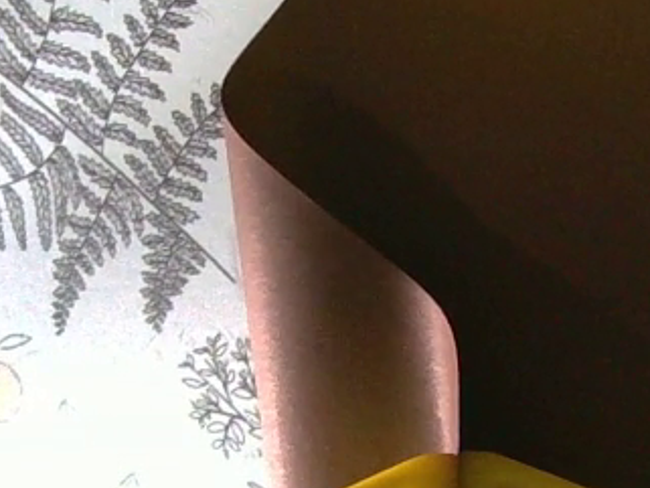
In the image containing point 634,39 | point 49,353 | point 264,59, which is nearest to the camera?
point 634,39

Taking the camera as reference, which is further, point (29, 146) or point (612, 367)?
point (29, 146)

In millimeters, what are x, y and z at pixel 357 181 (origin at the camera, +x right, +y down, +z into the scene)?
(5, -9, 116)

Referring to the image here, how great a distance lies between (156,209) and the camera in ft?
0.434

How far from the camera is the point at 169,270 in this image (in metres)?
0.132

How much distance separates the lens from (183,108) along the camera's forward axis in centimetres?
12.9

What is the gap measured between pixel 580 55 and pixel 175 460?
0.088m

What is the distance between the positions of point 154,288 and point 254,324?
0.020 metres

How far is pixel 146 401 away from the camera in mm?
134

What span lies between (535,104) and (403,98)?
0.063 ft

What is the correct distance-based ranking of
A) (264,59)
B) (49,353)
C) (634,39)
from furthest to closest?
(49,353), (264,59), (634,39)

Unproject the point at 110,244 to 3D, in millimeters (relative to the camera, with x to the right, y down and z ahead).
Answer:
(-35, 0, 136)

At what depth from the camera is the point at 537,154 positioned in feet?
0.341

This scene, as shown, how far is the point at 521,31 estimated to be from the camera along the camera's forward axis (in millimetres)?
104

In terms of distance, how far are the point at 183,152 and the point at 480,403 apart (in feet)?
0.199

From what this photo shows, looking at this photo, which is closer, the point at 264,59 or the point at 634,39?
the point at 634,39

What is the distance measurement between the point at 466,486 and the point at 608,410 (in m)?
0.031

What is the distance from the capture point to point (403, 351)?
4.32 inches

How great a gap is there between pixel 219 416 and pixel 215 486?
0.011 m

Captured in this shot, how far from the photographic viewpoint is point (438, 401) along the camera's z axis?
10.8 cm

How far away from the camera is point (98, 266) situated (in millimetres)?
138

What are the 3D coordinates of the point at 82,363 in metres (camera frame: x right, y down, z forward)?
(-0.039, 0.019, 0.140)
